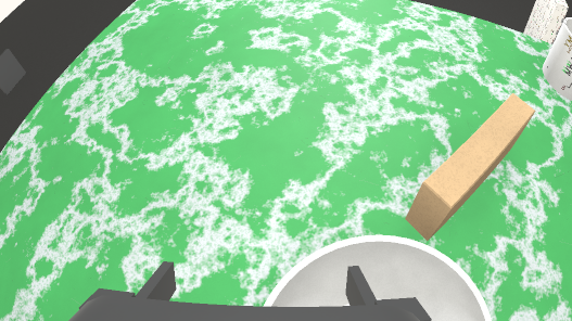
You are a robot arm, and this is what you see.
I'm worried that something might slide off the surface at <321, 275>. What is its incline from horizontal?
About 49 degrees
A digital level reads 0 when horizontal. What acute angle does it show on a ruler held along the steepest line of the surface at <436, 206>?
About 90 degrees
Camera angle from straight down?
About 35 degrees
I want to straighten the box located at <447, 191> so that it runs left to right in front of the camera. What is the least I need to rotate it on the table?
About 38 degrees
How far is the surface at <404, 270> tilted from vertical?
About 46 degrees
